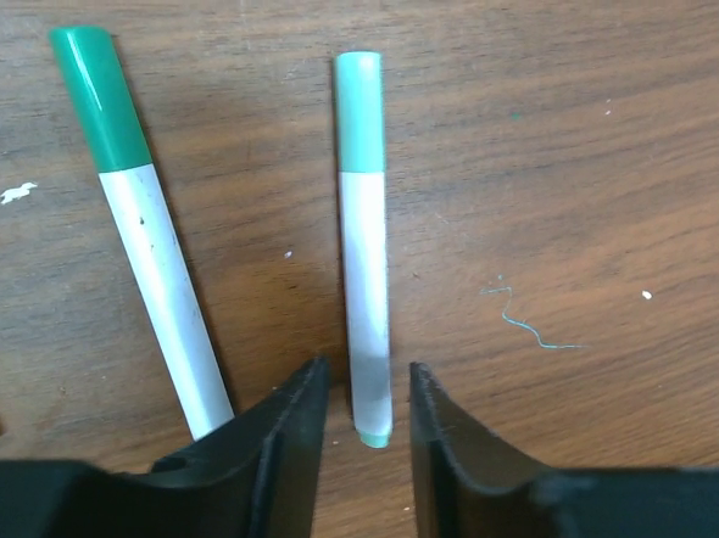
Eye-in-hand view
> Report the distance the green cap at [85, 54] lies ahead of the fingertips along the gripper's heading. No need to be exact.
Roughly 28 millimetres.
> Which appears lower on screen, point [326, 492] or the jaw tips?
Point [326, 492].
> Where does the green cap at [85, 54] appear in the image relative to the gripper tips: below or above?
Above.
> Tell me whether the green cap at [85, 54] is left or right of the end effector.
Left.
